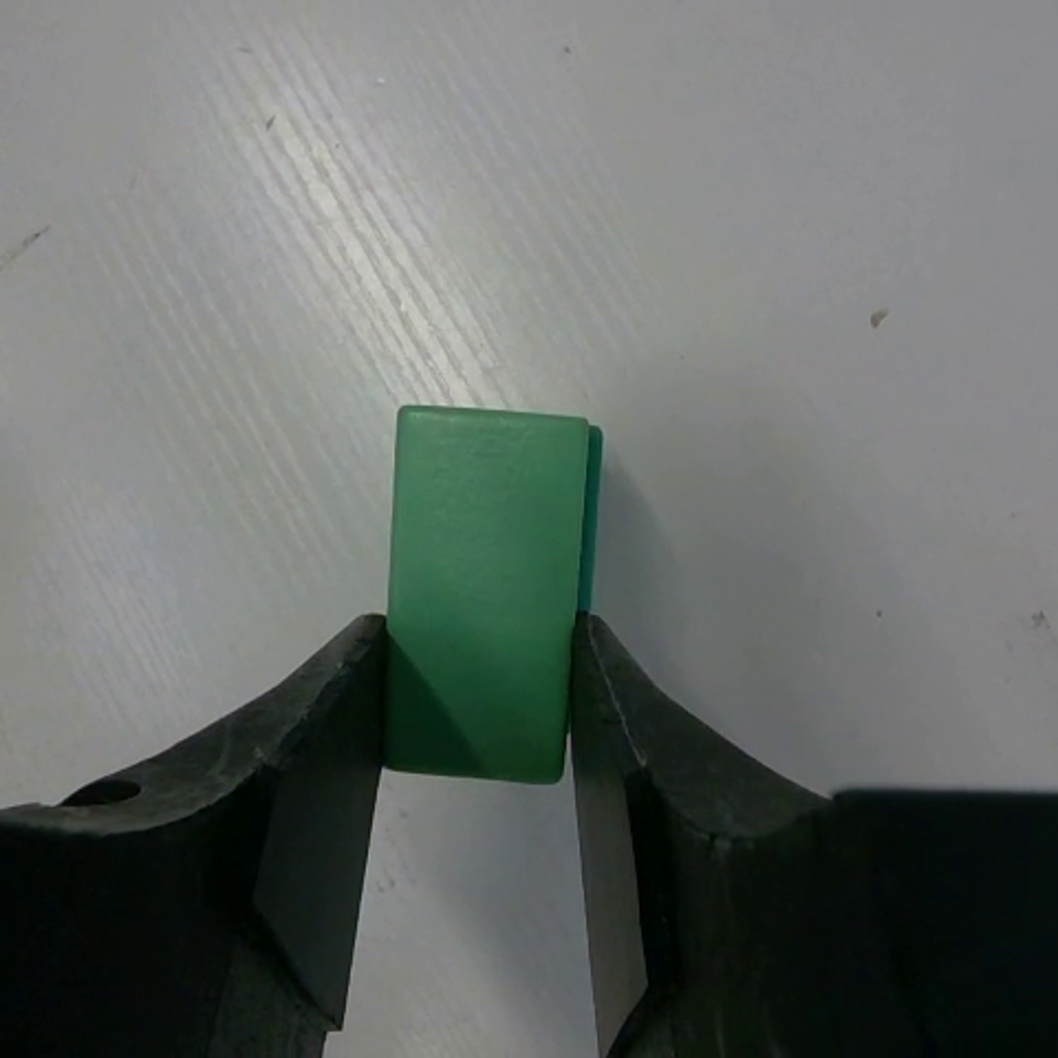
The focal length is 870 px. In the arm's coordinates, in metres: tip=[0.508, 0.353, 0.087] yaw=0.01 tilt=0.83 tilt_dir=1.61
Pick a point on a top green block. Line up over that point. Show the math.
Top green block: at (483, 530)
Where the gripper would land: (477, 633)
Gap right in the image ≈ 0.002 m
Gap up in the image ≈ 0.019 m
Image right, in the arm's axes = (cos(yaw), sin(yaw)) = (cos(0.01), sin(0.01)) = (1.000, 0.010)
Image up, in the arm's axes = (-sin(yaw), cos(yaw)) = (-0.010, 1.000)
Move = gap right * image right + gap up * image up = 0.002 * (1.000, 0.010) + 0.019 * (-0.010, 1.000) = (0.002, 0.019) m
Target = tip + move = (0.508, 0.353) + (0.002, 0.019) = (0.510, 0.372) m
Length of the move = sqrt(0.002^2 + 0.019^2) = 0.019 m
Already lined up (within 0.02 m)? 0.019 < 0.02, so yes
